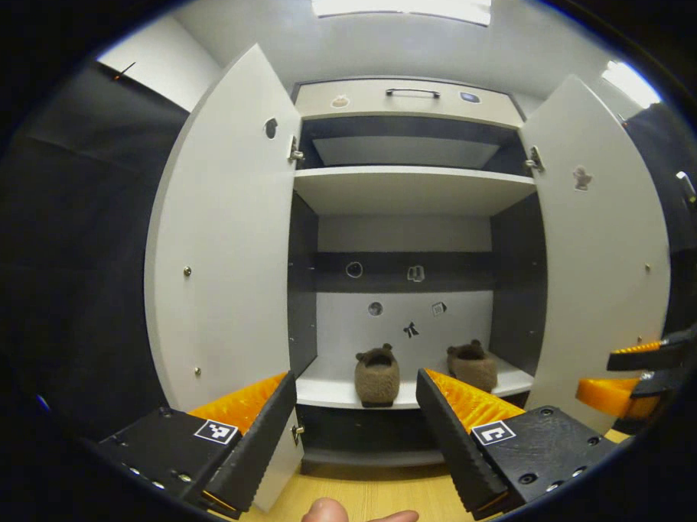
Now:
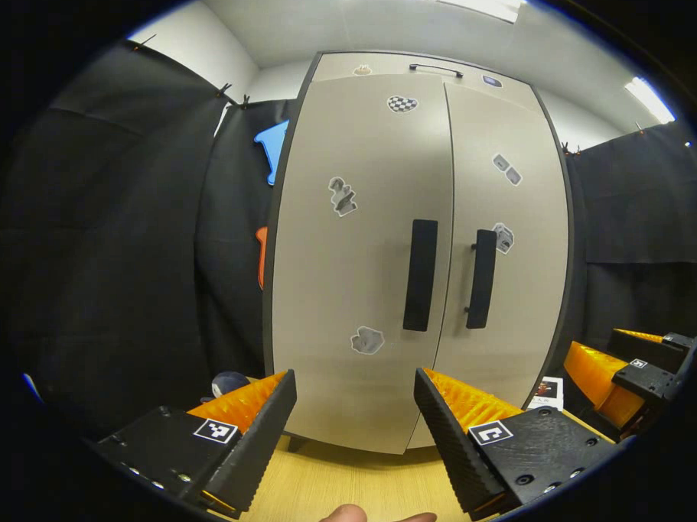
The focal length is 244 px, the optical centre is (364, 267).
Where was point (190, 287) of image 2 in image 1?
hidden
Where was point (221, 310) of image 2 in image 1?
hidden
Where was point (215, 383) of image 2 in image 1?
hidden
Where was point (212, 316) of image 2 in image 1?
hidden
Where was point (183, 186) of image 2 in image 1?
hidden
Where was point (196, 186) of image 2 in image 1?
hidden
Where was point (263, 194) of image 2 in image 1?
hidden
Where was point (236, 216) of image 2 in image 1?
hidden
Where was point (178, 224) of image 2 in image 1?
hidden
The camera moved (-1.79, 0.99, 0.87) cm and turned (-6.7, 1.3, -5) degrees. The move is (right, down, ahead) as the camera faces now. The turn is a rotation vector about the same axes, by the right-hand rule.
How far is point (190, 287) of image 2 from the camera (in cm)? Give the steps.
Match in image 1: hidden, so can't triangulate
Depth by eye ≈ 69.6 cm
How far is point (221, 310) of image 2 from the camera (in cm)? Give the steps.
Match in image 1: hidden, so can't triangulate
Depth by eye ≈ 75.9 cm
